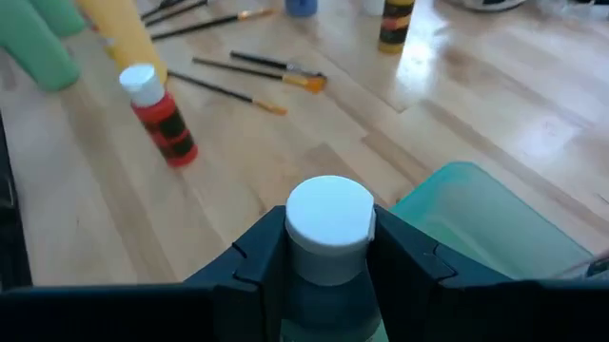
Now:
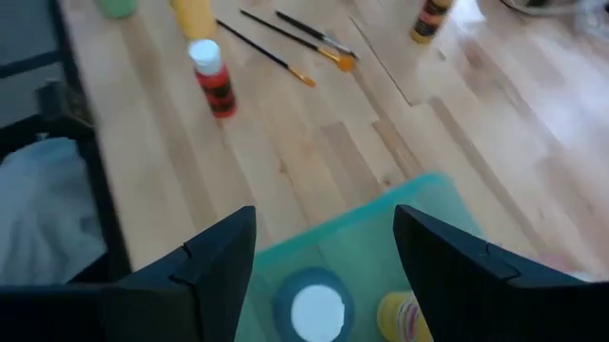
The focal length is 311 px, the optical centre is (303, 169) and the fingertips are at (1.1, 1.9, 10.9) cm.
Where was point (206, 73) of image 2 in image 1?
[145, 104]
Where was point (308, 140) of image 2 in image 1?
[290, 170]
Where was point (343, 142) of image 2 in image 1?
[332, 164]
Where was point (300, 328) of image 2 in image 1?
out of view
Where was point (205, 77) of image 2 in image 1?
[144, 110]
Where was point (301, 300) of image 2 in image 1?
out of view
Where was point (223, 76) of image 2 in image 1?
[166, 104]
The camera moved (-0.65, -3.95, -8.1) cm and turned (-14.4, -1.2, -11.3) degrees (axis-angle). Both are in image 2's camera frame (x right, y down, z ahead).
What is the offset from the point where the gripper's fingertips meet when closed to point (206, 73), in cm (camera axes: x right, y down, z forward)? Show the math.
Same point in image 1: (145, 104)
Lens distortion: small
With the camera's turn undone = (145, 104) rotated by (14.4, 1.2, 11.3) degrees = (163, -16)
Disparity in y = -16 - 73 = -89 px
Pixels from centre = -16 - 169 = -185 px
Depth = (focal length · move down - pixels from centre · move ahead) / disparity = (311 · (-3.95) - (-185) · (-8.1)) / (-89) = (-1228.45 - 1498.5) / (-89) = -2726.95 / (-89) = 30.6 cm
Right of the camera = (x - centre x) · depth / focal length = (206 - 303) · 30.6 / 311 = -9.5 cm
Down from the camera = (y - centre y) · depth / focal length = (73 - 169) · 30.6 / 311 = -9.4 cm
Offset = (right, down, depth) - fingertips = (-9.5, -9.4, 30.6) - (1.1, 1.9, 10.9) = (-10.6, -11.3, 19.7) cm
Between the fingers? no
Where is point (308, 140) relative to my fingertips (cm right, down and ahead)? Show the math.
Same point in image 1: (290, 170)
Lens distortion: small
With the camera's turn undone = (290, 170) rotated by (14.4, 1.2, 11.3) degrees = (304, 89)
Disparity in y = 89 - 140 = -51 px
Pixels from centre = 89 - 169 = -80 px
Depth = (focal length · move down - pixels from centre · move ahead) / disparity = (311 · (-3.95) - (-80) · (-8.1)) / (-51) = (-1228.45 - 648) / (-51) = -1876.45 / (-51) = 36.8 cm
Right of the camera = (x - centre x) · depth / focal length = (308 - 303) · 36.8 / 311 = 0.6 cm
Down from the camera = (y - centre y) · depth / focal length = (140 - 169) · 36.8 / 311 = -3.4 cm
Offset = (right, down, depth) - fingertips = (0.6, -3.4, 36.8) - (1.1, 1.9, 10.9) = (-0.5, -5.3, 25.9) cm
Between the fingers? no
